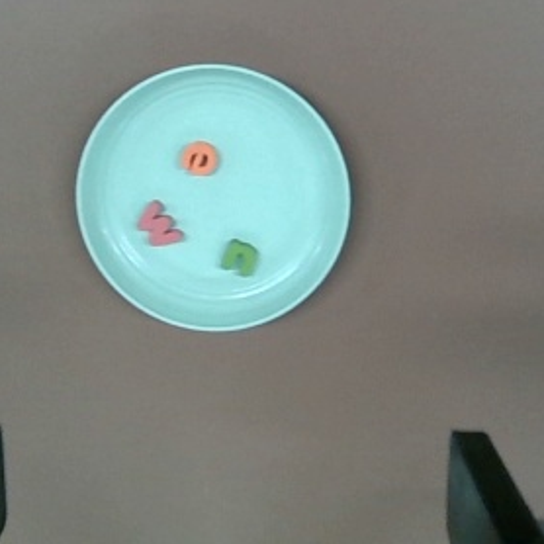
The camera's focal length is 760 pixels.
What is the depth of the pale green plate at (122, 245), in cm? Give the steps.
Physical span ≈ 20.0 cm
Edge pixels: (75, 198), (351, 198)
Span in pixels = 351 - 75 = 276 px
Depth = focal length * physical span / span in pixels = 760 * 20.0 / 276 = 55.1 cm
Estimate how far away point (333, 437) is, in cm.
60.3
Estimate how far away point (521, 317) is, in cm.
57.8
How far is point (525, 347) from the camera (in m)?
0.582
